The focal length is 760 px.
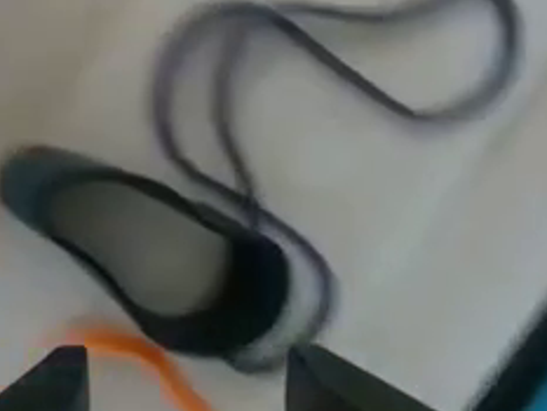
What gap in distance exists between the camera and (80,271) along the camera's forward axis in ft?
0.446

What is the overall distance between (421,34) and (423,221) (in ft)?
0.139

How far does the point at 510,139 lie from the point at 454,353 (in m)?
0.055

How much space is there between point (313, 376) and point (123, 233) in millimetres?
55

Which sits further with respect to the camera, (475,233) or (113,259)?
(475,233)

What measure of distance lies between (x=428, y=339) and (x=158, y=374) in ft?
0.242

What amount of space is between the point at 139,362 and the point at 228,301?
0.022 metres

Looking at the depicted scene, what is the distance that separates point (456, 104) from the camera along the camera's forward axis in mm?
175

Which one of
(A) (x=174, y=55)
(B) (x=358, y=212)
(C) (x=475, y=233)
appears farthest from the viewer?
(C) (x=475, y=233)

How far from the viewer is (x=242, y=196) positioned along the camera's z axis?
0.151 meters

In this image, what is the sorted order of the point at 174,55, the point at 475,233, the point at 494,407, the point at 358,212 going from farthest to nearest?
the point at 494,407 > the point at 475,233 > the point at 358,212 > the point at 174,55

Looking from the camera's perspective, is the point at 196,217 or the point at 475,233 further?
the point at 475,233

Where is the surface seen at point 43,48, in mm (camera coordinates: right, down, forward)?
(-37, -26, 120)

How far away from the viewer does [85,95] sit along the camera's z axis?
0.127 meters

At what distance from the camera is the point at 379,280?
17.9 centimetres

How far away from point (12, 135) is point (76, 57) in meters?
0.017

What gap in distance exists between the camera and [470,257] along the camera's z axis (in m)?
0.194

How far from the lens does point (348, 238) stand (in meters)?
0.170

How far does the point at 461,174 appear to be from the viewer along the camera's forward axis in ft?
0.601

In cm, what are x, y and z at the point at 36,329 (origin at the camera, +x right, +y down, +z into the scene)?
(-4.4, 2.3, 13.4)

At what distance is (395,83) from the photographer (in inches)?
6.45

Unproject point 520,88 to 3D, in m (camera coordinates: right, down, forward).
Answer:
(0.053, -0.026, 0.185)
